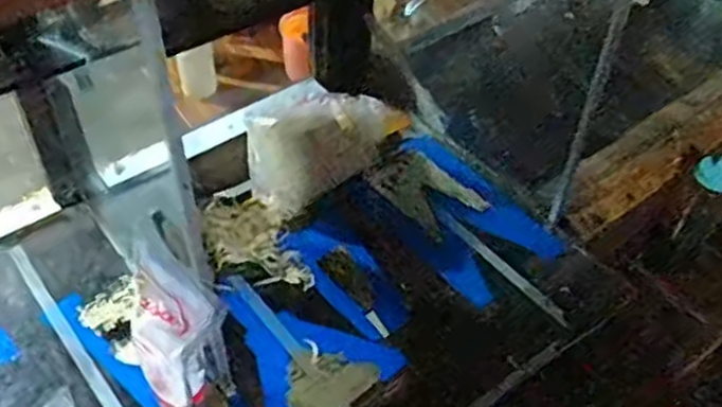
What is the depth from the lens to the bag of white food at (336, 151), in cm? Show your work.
Edge pixels: (253, 198), (390, 106)
Real size across the line of sight ≈ 17.3 cm
Size in the image = √((390 - 253)² + (198 - 106)²) = 165 px
Focal length ≈ 750 px
Depth = focal length × real size / size in the image = 750 × 17.3 / 165 = 78.6 cm
